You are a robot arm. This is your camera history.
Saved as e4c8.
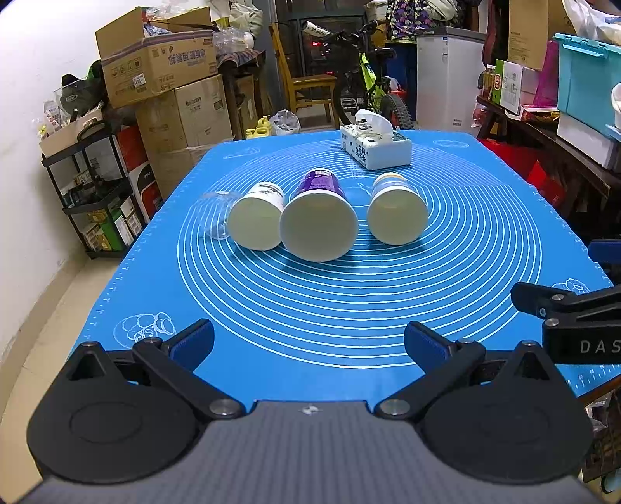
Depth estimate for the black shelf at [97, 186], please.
about 850 mm
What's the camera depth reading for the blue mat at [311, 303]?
about 272 mm
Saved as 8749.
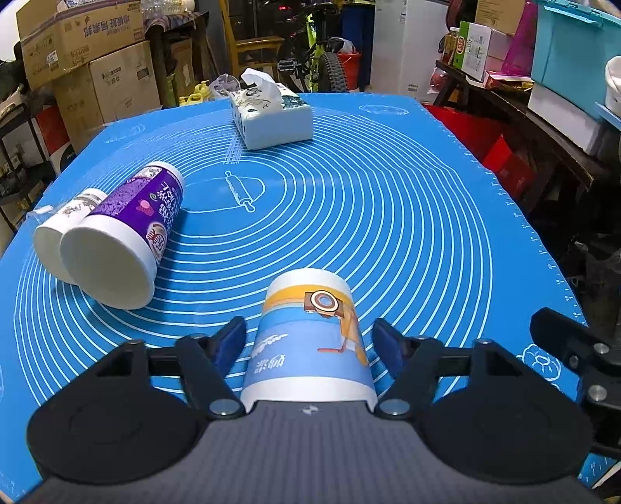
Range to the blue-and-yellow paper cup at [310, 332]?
about 113 mm
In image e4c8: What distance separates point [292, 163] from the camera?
about 539 mm
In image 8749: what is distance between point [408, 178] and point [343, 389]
about 266 mm
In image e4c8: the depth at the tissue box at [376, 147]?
about 453 mm
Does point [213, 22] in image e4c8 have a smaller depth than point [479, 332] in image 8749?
no
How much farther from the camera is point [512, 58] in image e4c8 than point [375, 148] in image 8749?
432 mm
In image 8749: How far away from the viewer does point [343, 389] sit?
about 91 mm
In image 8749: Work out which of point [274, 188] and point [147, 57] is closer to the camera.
point [274, 188]
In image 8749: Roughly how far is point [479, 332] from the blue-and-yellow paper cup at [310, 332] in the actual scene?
about 139 mm
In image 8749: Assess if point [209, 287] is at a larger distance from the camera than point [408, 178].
no
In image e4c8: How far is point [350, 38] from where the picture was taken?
about 1242 mm
